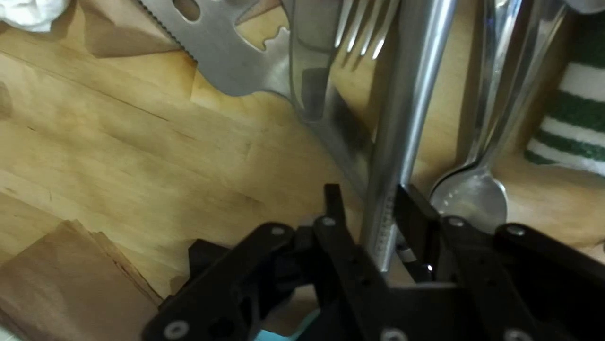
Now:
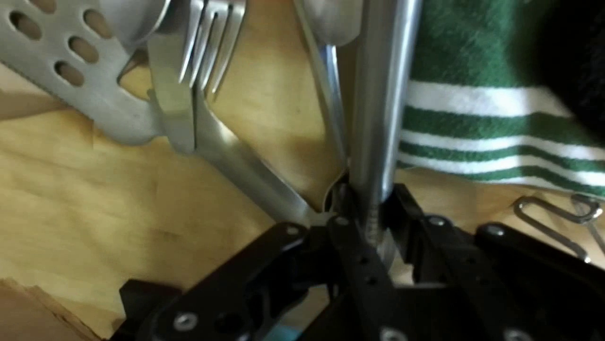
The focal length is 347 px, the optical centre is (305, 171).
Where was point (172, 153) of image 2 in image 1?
[274, 114]
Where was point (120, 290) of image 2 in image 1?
[189, 248]
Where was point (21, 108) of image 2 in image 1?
[124, 44]
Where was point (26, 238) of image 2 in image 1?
[100, 183]
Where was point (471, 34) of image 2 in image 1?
out of view
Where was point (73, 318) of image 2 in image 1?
[132, 269]
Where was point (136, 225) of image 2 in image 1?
[218, 185]
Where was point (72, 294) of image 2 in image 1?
[136, 245]
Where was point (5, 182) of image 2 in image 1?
[90, 122]
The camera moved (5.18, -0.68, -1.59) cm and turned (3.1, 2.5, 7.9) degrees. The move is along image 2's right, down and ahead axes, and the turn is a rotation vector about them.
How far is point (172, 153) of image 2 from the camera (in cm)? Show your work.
Match in image 1: (274, 114)
Lens distortion: small
With the camera's turn undone = (274, 114) rotated by (-3.1, -2.5, -7.9) degrees = (253, 139)
Shift in x = 253 - 172 = 81 px
Pixels from centre = 253 - 305 = -52 px
Depth = (focal length · move right - pixels from centre · move ahead) / shift = (347 · 5.18 - (-52) · (-1.59)) / 81 = (1797.46 - 82.68) / 81 = 1714.78 / 81 = 21.2 cm
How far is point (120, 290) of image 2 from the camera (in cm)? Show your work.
Match in image 1: (189, 248)
Lens distortion: small
With the camera's turn undone = (189, 248) rotated by (-3.1, -2.5, -7.9) degrees = (184, 286)
Shift in x = 184 - 120 = 64 px
Pixels from centre = 184 - 305 = -121 px
Depth = (focal length · move right - pixels from centre · move ahead) / shift = (347 · 5.18 - (-121) · (-1.59)) / 64 = (1797.46 - 192.39) / 64 = 1605.07 / 64 = 25.1 cm
